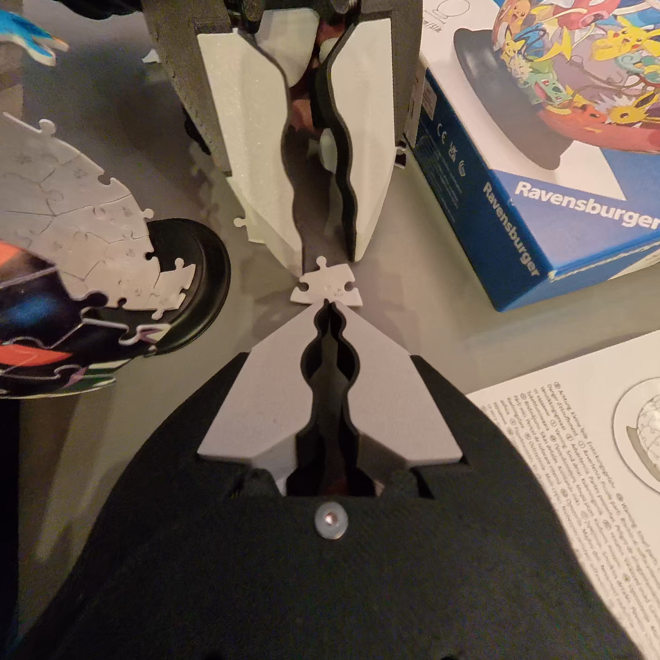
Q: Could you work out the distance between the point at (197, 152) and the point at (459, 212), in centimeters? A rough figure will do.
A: 18 cm
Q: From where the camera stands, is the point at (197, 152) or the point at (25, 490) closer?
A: the point at (25, 490)
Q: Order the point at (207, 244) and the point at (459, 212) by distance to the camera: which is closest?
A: the point at (459, 212)
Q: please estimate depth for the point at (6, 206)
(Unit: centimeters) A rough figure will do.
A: 14 cm
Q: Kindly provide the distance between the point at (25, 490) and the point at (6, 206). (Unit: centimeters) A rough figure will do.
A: 15 cm
